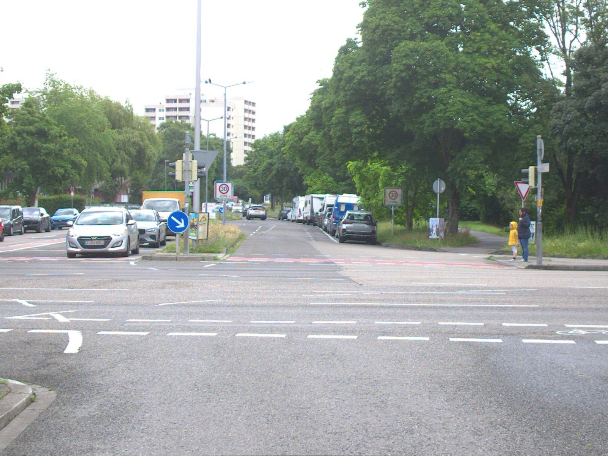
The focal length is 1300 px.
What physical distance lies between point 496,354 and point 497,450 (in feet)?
13.6

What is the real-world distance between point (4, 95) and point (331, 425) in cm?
3760

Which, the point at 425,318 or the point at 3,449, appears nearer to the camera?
the point at 3,449

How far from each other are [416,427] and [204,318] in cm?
716

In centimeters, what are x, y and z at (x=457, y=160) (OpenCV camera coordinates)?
(700, -307, 5938)

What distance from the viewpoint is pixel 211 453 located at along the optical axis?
296 inches

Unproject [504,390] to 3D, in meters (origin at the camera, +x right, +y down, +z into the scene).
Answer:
(1.49, 1.19, 9.65)

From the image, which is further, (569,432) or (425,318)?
(425,318)

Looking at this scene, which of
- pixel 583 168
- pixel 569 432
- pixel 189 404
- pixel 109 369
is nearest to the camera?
pixel 569 432

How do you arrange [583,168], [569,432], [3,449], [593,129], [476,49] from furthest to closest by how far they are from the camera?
1. [476,49]
2. [583,168]
3. [593,129]
4. [569,432]
5. [3,449]

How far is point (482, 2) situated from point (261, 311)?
138 feet

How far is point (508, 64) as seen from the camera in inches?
2152

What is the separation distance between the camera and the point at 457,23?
5618 cm

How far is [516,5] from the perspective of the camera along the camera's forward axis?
5658 centimetres

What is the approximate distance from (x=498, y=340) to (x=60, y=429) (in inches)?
233

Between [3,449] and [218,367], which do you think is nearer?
[3,449]

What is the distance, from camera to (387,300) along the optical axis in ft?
62.8

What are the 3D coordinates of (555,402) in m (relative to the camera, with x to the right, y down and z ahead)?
(1.78, 1.23, 9.25)

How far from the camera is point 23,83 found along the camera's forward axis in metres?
45.3

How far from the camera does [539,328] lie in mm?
14222

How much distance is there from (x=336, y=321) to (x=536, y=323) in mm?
2314

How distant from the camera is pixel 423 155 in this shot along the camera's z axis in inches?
2292

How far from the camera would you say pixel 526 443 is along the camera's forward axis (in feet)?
25.7
